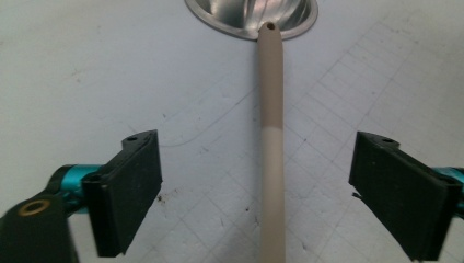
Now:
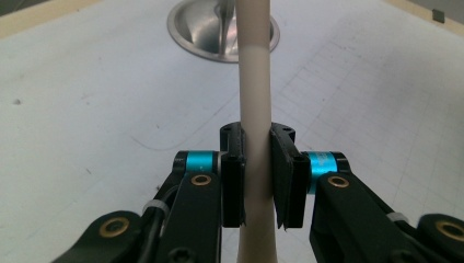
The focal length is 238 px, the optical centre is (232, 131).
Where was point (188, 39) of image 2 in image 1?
[207, 10]
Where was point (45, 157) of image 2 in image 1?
[17, 147]
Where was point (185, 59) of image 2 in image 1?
[202, 34]
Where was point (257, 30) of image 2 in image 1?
moved
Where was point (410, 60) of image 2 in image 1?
out of view
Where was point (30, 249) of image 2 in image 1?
out of view
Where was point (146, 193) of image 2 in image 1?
hidden
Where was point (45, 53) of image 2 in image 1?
[32, 16]
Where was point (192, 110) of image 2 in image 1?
[208, 96]
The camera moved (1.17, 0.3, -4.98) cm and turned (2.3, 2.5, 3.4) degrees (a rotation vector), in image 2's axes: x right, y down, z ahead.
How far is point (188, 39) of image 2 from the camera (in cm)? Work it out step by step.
Match in image 1: (207, 10)
Lens distortion: small
Without the rotation = (207, 10) rotated by (-2.3, -2.5, -3.4) degrees = (190, 23)
Disparity in y = 23 - 39 = -16 px
Pixels from centre = 23 - 131 = -108 px
Depth = (focal length · move down - pixels from centre · move ahead) / disparity = (238 · 0.3 - (-108) · (-4.98)) / (-16) = (71.4 - 537.84) / (-16) = -466.44 / (-16) = 29.2 cm
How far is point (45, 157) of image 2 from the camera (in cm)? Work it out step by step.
Match in image 1: (17, 147)
Lens distortion: small
Without the rotation = (17, 147) rotated by (-2.3, -2.5, -3.4) degrees = (-2, 171)
Disparity in x = -2 - 45 = -47 px
Pixels from centre = -2 - 232 = -234 px
Depth = (focal length · move right - pixels from centre · move ahead) / disparity = (238 · 1.17 - (-234) · (-4.98)) / (-47) = (278.46 - 1165.32) / (-47) = -886.86 / (-47) = 18.9 cm
